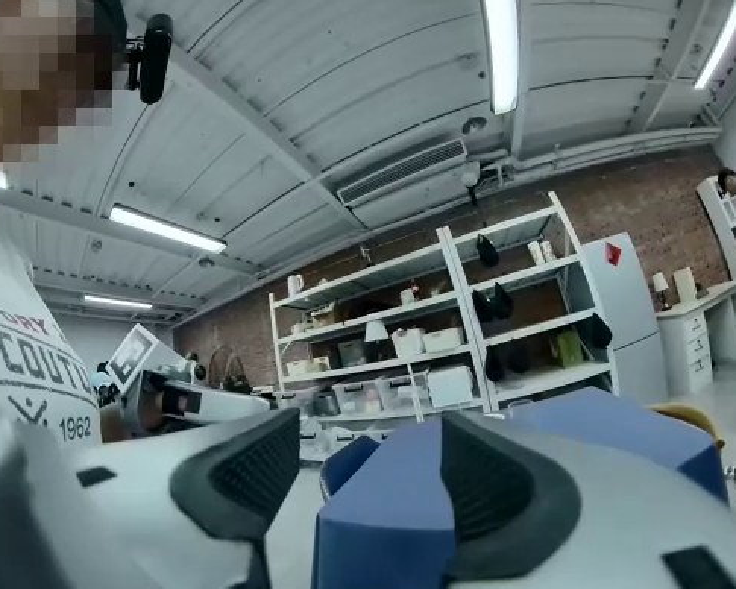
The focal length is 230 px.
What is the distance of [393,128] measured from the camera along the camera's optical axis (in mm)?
1704

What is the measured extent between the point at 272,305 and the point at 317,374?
3.010 feet

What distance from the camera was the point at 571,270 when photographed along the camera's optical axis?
5.028 feet

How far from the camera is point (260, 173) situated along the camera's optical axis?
6.021ft

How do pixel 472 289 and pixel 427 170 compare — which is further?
pixel 427 170

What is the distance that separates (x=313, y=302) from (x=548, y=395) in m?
2.557

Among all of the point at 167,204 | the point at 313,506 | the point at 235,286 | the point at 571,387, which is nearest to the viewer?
the point at 313,506

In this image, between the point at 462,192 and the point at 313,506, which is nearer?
the point at 313,506

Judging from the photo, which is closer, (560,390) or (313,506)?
(313,506)

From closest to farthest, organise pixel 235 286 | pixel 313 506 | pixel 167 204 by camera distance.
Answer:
pixel 313 506 < pixel 167 204 < pixel 235 286

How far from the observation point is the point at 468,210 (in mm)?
2360

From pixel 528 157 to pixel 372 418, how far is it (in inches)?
126.93

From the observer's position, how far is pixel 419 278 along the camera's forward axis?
243.4 centimetres

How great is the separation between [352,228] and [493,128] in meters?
1.985

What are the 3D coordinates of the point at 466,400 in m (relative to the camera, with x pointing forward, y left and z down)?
(1.461, -0.698, 0.746)

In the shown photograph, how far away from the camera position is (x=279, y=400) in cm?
199.4

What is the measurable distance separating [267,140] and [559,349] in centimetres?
274.5

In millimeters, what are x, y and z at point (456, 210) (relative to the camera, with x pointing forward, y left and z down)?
(2414, -996, -956)

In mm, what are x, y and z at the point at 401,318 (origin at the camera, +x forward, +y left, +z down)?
(2271, -335, 237)

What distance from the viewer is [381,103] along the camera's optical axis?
1464mm

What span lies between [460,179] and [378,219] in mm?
968

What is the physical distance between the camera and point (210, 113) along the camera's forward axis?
3.793ft

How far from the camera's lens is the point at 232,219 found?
2.300 m
